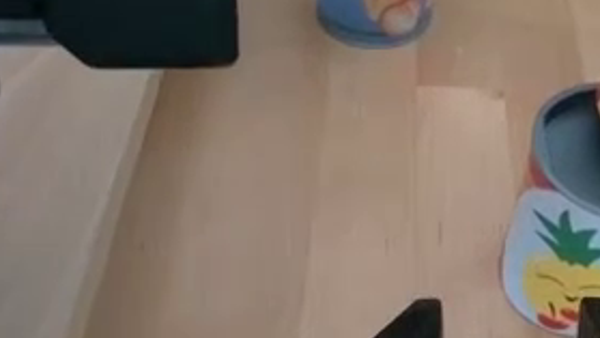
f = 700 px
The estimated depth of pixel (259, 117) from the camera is 14.3 inches.
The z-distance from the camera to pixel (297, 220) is 12.6 inches.
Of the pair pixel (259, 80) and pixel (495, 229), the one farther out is pixel (259, 80).
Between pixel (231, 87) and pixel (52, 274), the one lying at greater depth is pixel (231, 87).
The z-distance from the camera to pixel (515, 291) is 10.9 inches.
